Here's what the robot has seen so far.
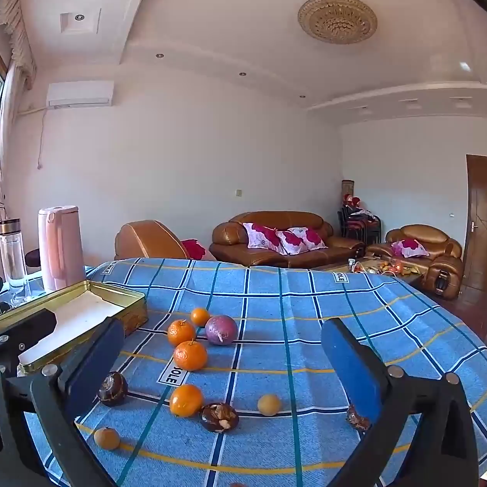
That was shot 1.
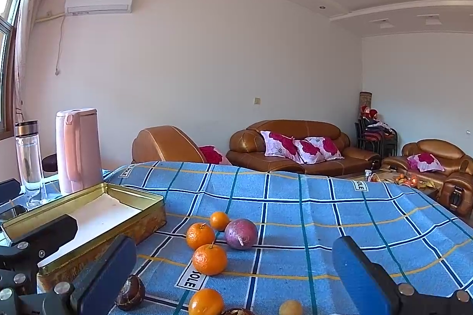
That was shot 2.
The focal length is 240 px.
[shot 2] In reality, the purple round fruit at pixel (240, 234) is 5.3 centimetres wide.
